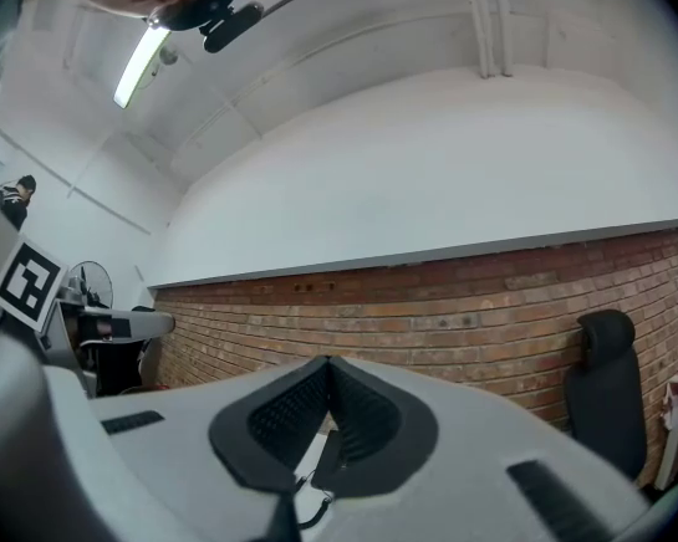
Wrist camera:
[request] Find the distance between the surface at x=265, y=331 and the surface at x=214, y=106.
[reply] 2339 millimeters
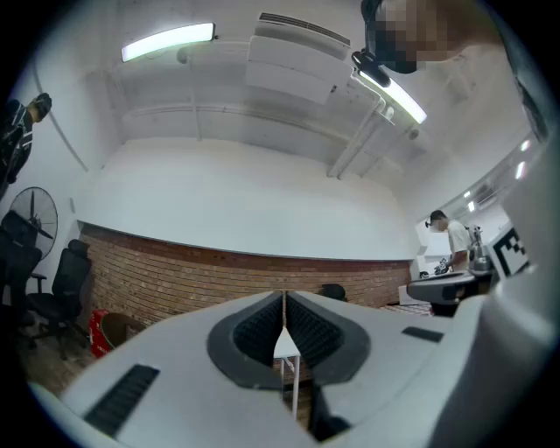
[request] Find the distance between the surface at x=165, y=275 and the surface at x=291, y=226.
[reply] 1388 millimeters
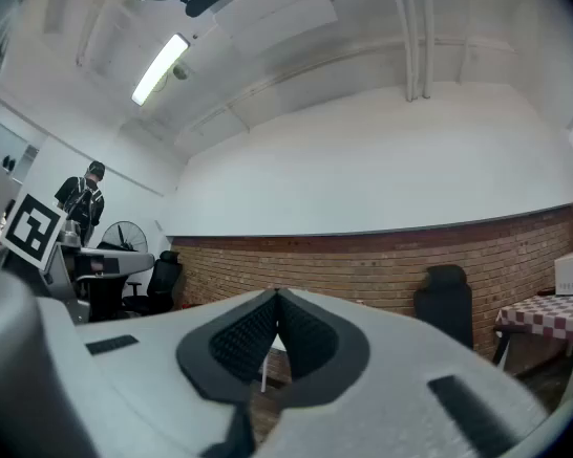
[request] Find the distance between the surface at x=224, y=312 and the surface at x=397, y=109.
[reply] 1979 millimeters
